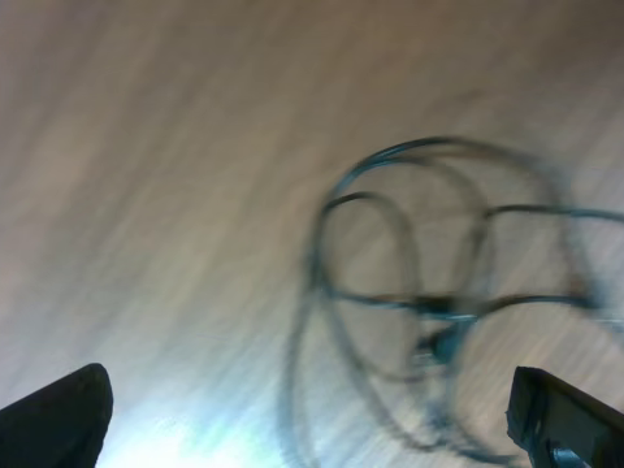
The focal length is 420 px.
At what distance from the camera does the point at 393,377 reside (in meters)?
0.264

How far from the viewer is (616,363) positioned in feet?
0.744

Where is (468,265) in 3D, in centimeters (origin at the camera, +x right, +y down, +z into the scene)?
(9.5, 1.9, 25.4)

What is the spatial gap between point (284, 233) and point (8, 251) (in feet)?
0.883

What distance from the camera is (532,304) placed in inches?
9.51

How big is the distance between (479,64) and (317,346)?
20.7 centimetres

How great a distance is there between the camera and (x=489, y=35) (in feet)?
0.846

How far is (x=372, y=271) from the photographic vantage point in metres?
0.272

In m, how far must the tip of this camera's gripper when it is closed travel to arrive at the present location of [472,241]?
0.188

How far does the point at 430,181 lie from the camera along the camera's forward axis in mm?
264

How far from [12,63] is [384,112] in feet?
1.170

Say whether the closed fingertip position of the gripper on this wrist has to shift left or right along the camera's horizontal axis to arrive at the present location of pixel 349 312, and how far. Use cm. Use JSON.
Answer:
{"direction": "right", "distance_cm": 2.3}

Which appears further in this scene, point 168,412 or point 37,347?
point 37,347

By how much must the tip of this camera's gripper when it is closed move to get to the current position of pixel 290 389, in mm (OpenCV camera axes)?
(-15, 71, 190)

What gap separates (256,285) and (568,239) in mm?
198

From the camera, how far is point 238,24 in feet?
1.036

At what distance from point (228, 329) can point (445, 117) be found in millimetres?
206

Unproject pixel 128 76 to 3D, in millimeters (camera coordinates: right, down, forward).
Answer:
(-151, -130, 347)

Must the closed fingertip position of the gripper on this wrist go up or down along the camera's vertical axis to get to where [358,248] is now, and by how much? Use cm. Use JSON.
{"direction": "up", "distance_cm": 2.5}

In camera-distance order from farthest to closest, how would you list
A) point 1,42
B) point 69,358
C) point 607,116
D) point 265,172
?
1. point 1,42
2. point 69,358
3. point 265,172
4. point 607,116

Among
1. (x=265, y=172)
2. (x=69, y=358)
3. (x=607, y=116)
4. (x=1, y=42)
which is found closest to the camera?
(x=607, y=116)

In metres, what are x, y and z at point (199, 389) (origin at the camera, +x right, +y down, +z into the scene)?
(-0.082, 0.113, 0.308)

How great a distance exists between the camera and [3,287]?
379mm

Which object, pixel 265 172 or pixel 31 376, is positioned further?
pixel 31 376

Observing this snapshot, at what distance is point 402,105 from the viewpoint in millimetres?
273
